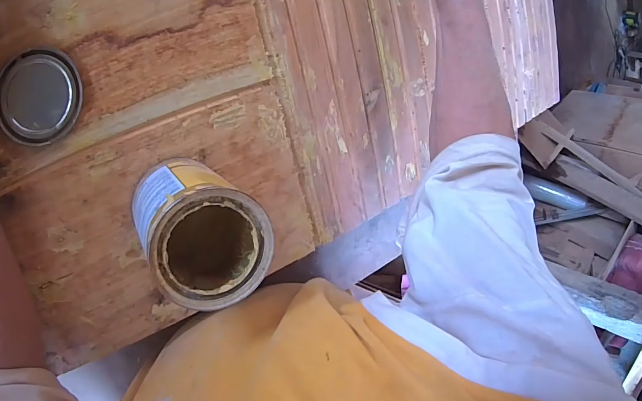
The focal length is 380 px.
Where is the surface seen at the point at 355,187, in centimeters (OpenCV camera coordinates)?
(3.8, -1.4, 41.7)

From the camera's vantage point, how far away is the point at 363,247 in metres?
0.576

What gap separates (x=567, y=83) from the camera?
2.302m

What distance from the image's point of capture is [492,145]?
1.042 feet

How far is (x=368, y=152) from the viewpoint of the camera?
0.412 m

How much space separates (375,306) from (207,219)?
157mm

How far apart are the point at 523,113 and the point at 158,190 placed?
59.1 centimetres

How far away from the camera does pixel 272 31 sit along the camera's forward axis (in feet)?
1.029

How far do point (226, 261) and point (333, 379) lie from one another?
5.40 inches

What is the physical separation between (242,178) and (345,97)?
13.3cm

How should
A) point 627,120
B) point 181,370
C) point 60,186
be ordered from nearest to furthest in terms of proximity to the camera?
point 60,186
point 181,370
point 627,120

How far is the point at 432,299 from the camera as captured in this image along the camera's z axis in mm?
263

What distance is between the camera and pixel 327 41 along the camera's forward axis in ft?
1.139

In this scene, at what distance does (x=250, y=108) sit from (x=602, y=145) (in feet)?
6.108

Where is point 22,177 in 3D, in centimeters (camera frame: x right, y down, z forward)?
(-23.4, -1.5, 23.2)

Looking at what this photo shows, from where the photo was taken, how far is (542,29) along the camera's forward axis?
566 millimetres

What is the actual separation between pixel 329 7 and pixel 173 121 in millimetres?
185

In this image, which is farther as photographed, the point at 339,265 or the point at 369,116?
the point at 339,265

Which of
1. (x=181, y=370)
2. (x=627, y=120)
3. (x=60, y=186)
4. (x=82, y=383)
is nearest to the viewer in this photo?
(x=60, y=186)

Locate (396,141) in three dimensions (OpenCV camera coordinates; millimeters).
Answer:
(88, -69, 434)

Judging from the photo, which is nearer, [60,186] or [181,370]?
[60,186]

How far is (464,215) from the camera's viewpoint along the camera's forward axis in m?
0.280

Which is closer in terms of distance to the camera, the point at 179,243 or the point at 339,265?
the point at 179,243
